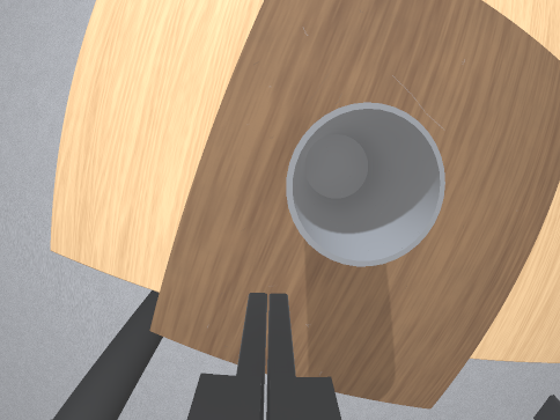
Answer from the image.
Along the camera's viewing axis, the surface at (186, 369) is 53.8 inches out.
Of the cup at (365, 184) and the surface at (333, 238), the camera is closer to the surface at (333, 238).
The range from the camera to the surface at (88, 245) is 10.9 inches.
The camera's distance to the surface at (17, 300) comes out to 51.9 inches.
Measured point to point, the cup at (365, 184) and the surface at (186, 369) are 56.6 inches apart.
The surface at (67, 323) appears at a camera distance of 52.5 inches.
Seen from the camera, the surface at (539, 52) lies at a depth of 9.0 inches.
